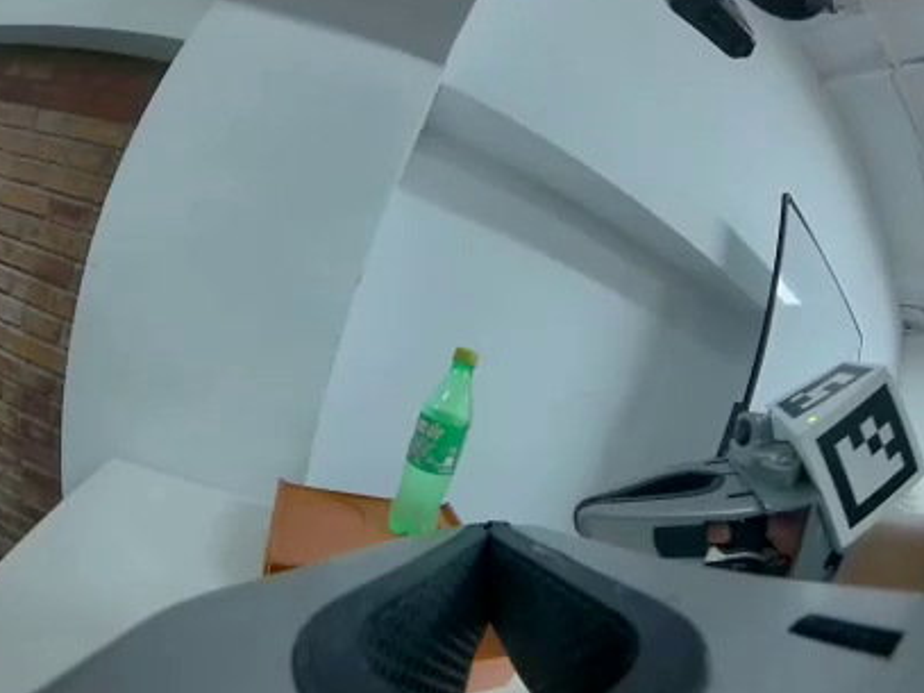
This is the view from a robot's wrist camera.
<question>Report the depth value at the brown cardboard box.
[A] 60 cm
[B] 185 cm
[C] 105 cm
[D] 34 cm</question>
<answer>D</answer>
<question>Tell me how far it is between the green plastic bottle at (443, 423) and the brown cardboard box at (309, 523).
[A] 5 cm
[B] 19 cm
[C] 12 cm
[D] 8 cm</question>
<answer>B</answer>
